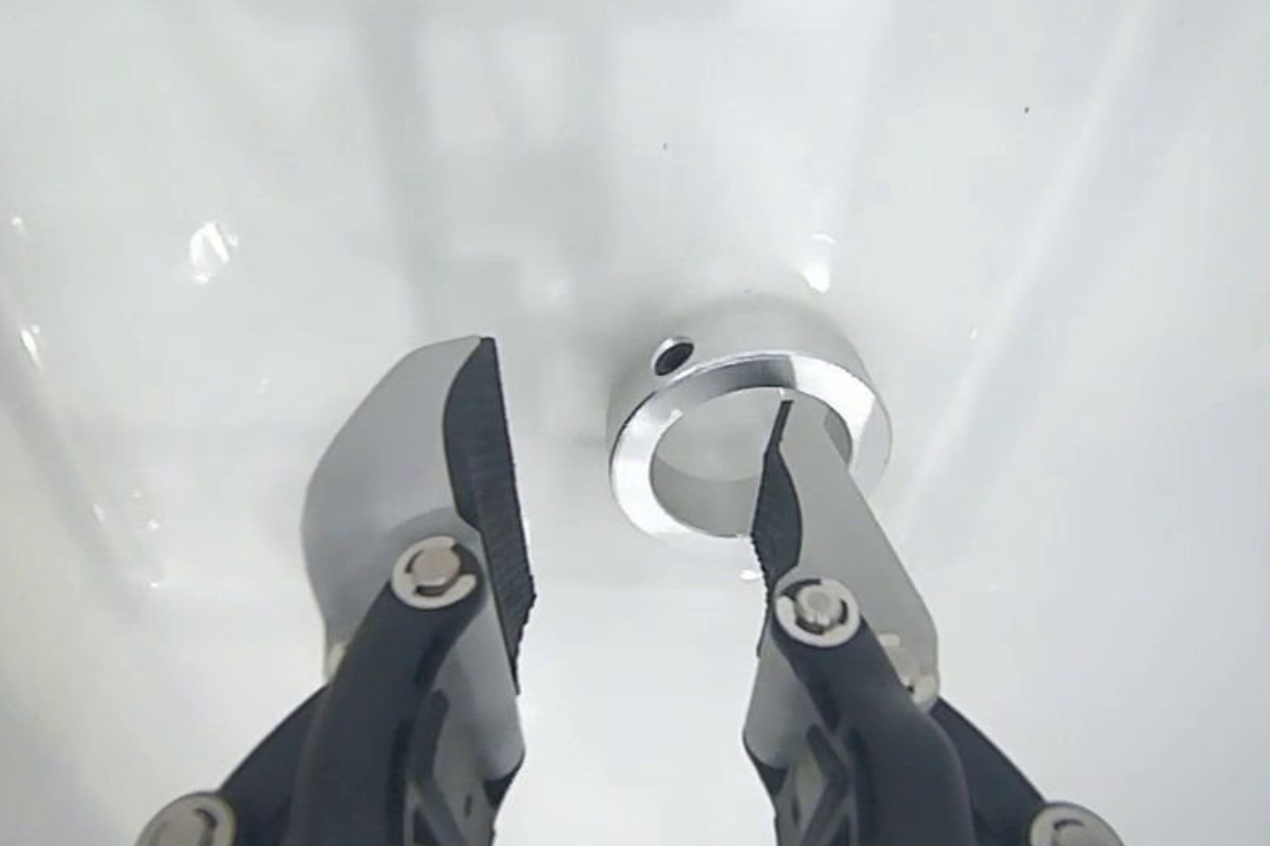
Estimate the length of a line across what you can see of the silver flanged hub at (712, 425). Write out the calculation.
Actual span ≈ 4.6 cm
Opposite edges: (610, 465), (864, 368)
Apparent span = √((864 - 610)² + (465 - 368)²) = 272 px
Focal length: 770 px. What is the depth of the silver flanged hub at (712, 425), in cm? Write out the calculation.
Depth = focal length · actual span / apparent span = 770 · 4.6 / 272 = 13.0 cm
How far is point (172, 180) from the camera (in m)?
0.109
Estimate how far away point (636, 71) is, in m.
0.105
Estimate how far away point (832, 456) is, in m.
0.118
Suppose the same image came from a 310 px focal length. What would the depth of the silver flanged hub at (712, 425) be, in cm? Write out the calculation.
Depth = focal length · actual span / apparent span = 310 · 4.6 / 272 = 5.2 cm
